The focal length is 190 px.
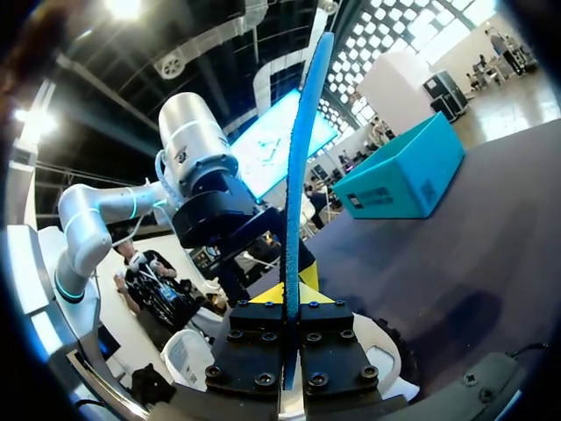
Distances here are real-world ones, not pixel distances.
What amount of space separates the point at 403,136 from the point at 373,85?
19.111 ft

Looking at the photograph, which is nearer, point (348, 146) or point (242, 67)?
point (242, 67)

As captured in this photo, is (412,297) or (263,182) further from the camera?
(263,182)

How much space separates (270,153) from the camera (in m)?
1.710

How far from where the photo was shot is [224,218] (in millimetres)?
165

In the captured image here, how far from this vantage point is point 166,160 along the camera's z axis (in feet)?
0.724

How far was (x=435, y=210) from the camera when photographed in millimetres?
297

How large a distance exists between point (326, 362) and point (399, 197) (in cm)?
37.6

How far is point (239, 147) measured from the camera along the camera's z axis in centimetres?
175.7

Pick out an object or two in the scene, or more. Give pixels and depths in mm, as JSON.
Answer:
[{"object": "insole", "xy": [302, 149], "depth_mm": 71}]

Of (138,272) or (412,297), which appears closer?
(412,297)

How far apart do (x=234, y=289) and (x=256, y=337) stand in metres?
0.171

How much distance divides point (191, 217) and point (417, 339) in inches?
10.14

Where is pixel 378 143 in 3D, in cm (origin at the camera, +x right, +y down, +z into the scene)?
(325.5, -275.5, 611.8)

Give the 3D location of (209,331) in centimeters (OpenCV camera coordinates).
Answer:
(-65.5, 90.2, 113.1)

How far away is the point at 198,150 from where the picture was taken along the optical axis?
0.200 metres

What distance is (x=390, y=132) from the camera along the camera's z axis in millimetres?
5394

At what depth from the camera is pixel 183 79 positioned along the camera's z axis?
3.094 metres
